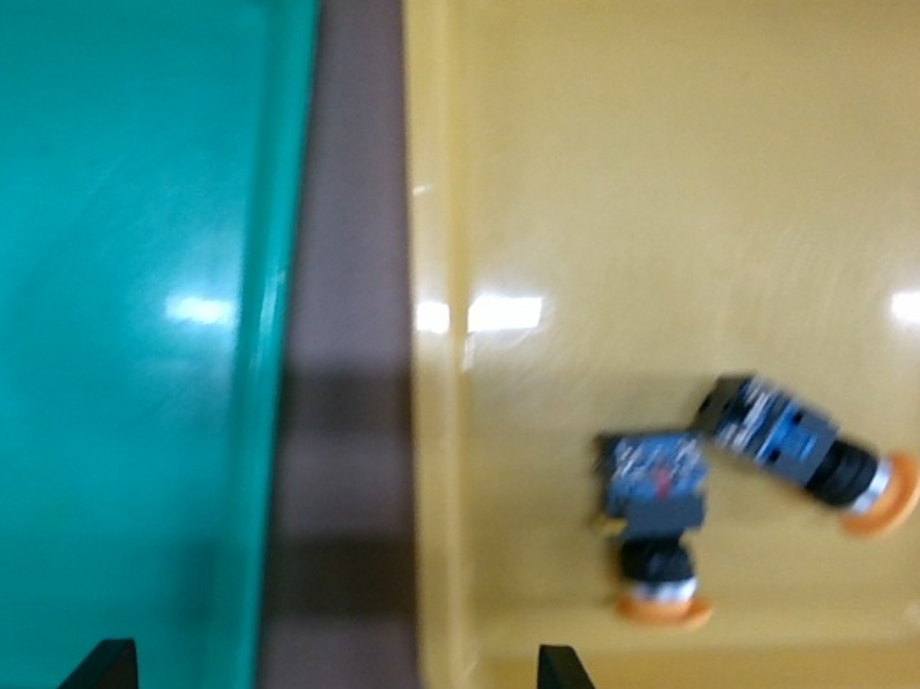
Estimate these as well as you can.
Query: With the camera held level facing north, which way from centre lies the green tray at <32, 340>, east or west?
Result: West.
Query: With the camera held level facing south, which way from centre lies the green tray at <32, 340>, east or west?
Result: East.
